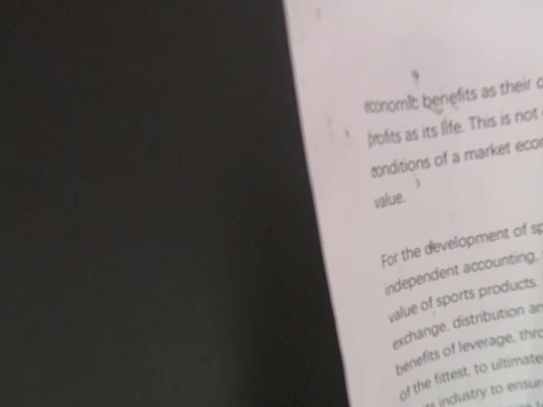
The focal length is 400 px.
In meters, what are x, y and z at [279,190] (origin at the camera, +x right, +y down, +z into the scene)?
(0.003, -0.002, 0.097)

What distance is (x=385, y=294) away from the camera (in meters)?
0.093

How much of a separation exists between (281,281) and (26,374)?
6.4cm

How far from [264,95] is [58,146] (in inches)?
1.83

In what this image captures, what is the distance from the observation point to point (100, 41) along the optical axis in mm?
104

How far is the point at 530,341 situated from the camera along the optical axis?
0.279ft

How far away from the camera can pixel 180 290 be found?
10.3cm

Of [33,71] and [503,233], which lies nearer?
[503,233]

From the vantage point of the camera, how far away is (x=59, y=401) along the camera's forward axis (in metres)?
0.109

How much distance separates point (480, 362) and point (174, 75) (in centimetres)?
9.6

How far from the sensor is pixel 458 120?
0.283 feet

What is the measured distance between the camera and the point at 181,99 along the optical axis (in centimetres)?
10.1

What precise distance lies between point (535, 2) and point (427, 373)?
0.083 m

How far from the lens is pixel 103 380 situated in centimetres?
10.7

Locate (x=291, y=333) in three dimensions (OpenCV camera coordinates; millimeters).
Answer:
(5, 30, 98)

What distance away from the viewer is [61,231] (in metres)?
0.107

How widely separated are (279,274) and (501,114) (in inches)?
2.43

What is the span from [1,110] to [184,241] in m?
0.045

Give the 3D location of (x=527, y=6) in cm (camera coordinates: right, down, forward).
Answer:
(5.5, -4.0, 8.2)

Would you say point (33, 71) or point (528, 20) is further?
point (33, 71)
